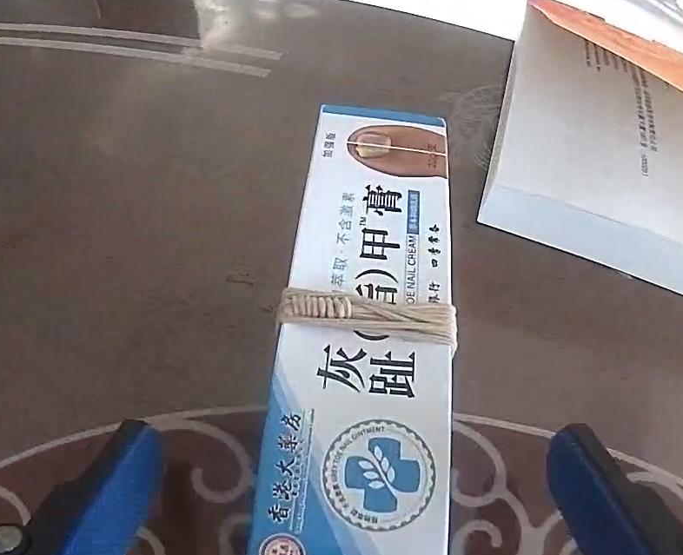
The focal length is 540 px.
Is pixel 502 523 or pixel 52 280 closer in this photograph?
pixel 502 523

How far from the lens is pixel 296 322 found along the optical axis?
0.399 ft

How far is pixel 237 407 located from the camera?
13.5 centimetres

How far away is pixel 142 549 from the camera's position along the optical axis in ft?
0.370

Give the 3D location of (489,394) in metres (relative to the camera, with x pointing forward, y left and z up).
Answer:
(0.139, -0.040, -0.032)

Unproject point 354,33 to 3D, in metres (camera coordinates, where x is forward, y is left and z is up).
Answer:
(0.227, -0.006, 0.112)

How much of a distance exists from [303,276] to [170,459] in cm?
5.8

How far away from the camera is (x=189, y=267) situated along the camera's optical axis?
0.513ft

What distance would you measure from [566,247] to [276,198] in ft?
0.313

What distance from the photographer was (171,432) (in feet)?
0.426

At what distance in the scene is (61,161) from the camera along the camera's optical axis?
7.05 inches

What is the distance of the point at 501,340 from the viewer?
14.8 cm

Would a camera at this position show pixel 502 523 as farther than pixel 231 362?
No

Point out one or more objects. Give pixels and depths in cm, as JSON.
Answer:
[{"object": "box", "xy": [369, 373], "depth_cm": 11.6}]

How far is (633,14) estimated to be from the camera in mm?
1317

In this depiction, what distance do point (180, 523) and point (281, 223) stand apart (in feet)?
0.308

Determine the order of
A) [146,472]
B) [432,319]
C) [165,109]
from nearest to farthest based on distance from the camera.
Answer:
[146,472]
[432,319]
[165,109]
